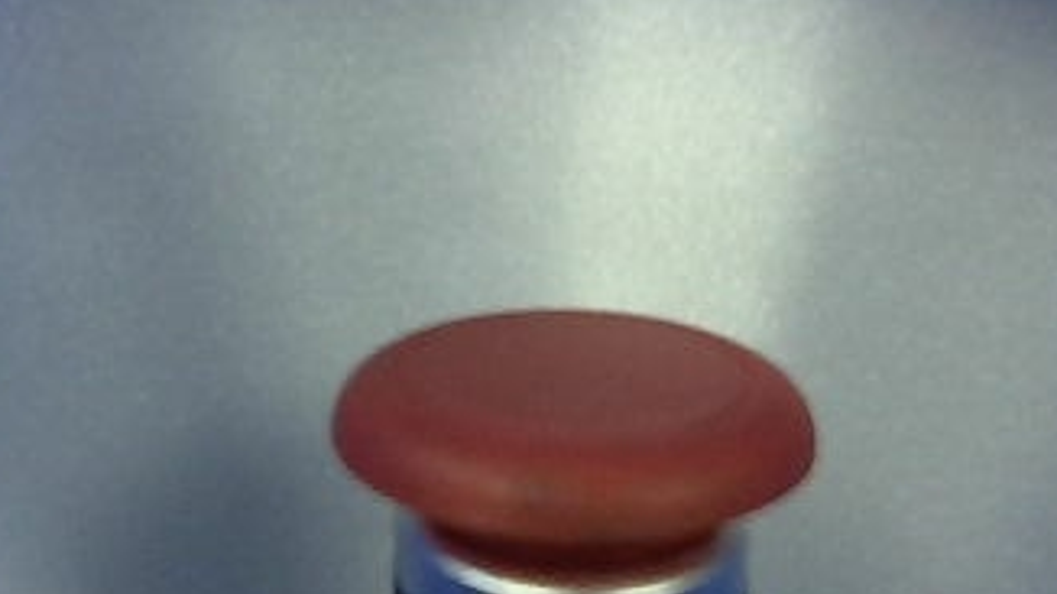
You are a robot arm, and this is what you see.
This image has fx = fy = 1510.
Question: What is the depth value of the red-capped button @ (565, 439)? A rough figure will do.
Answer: 13 cm.

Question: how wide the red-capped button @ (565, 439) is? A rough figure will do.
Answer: 4 cm.

